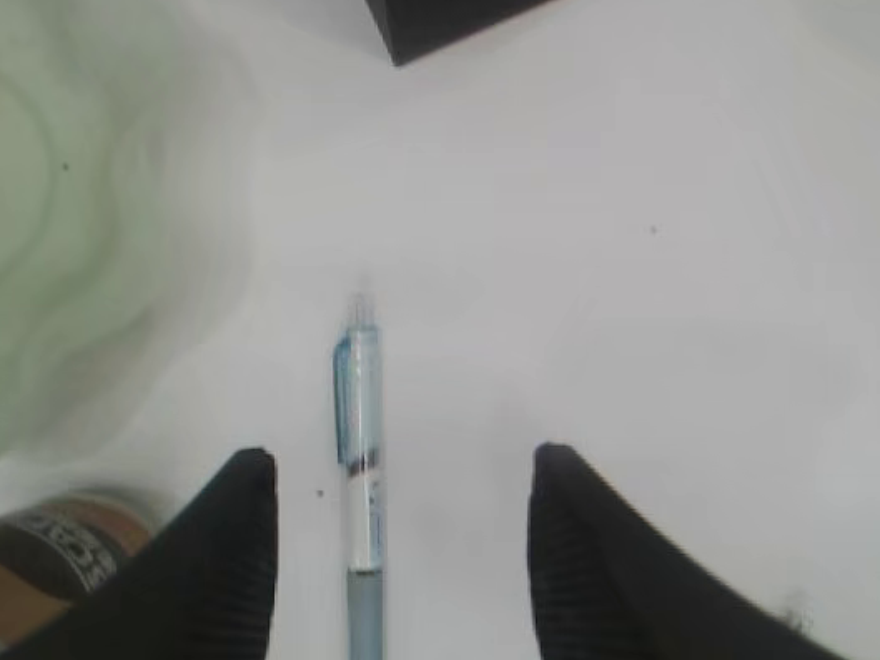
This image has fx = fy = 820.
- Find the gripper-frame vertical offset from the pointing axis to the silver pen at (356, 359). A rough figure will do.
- Down: 0.05 m.
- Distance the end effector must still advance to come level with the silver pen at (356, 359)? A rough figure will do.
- 0.15 m.
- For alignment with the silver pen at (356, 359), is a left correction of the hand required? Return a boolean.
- True
